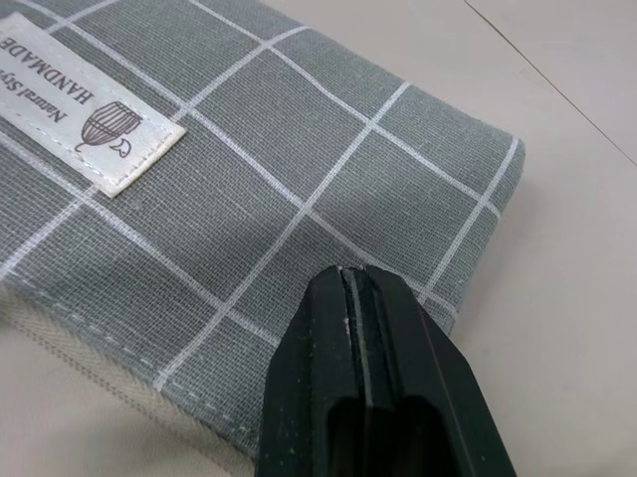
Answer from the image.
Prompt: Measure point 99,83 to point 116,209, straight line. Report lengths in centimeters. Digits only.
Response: 4

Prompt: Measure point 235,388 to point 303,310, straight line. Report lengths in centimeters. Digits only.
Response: 2

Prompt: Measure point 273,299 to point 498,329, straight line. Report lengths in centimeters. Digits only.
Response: 7

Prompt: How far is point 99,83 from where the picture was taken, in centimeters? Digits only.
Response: 10

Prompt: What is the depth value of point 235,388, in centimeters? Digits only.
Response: 8

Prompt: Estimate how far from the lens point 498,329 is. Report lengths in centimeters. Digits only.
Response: 11

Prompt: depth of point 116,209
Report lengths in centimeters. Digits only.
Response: 9

